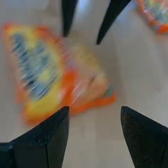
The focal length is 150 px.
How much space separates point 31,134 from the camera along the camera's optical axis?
0.209ft

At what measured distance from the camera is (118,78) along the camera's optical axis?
0.24 meters

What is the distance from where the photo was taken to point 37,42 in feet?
0.65

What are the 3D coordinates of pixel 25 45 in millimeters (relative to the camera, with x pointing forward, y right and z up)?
(192, -74, 49)

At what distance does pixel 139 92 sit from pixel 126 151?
0.10 metres

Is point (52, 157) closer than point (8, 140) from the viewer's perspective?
Yes

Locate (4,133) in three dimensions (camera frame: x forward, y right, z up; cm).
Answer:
(15.7, -8.5, -5.3)

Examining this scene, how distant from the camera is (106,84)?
204mm

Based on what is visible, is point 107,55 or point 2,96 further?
point 107,55

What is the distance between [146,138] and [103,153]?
0.11 m

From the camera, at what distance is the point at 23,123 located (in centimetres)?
16.8

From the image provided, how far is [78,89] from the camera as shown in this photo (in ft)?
0.59

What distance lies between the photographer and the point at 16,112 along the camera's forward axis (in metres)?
0.17

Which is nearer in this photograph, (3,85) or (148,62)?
(3,85)

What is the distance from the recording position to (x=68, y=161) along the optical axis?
15.7 cm

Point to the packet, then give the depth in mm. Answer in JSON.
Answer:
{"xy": [52, 70], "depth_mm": 179}

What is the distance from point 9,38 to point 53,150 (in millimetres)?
177

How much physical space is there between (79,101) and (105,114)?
0.140 ft
